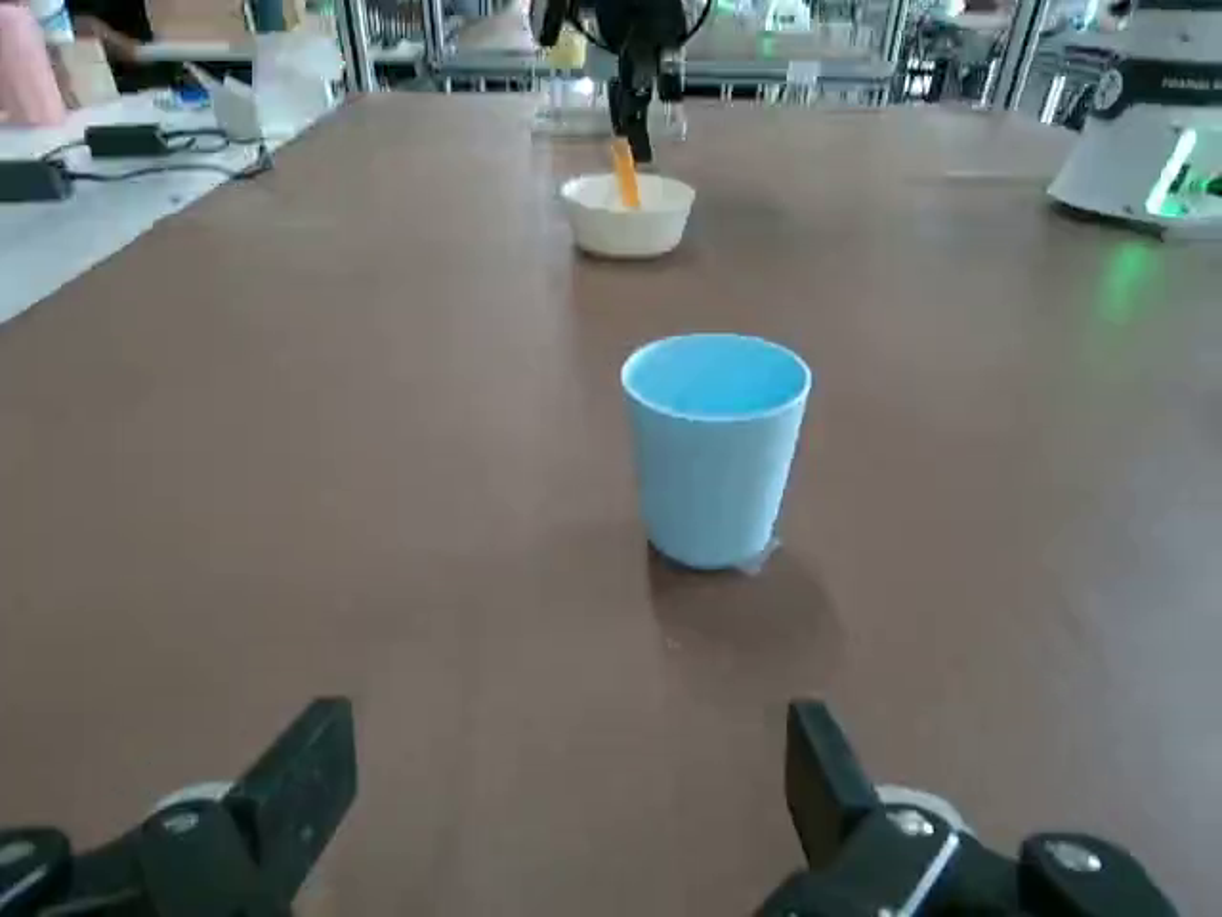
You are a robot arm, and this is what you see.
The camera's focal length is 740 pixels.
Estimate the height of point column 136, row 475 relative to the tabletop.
Point column 136, row 475 is 0.0 centimetres above the tabletop.
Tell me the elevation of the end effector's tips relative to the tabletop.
To bring its tips level with the tabletop, the hand must descend 9.2 centimetres.
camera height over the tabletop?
The lens's height over the tabletop is 22.4 centimetres.
